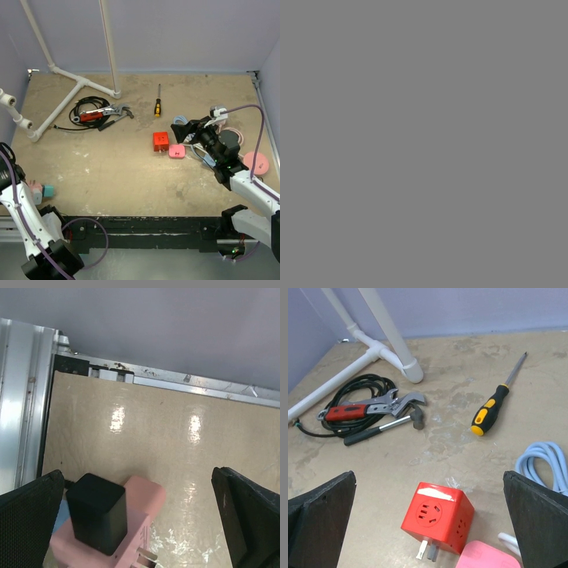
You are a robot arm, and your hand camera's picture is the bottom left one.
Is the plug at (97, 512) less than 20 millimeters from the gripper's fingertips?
no
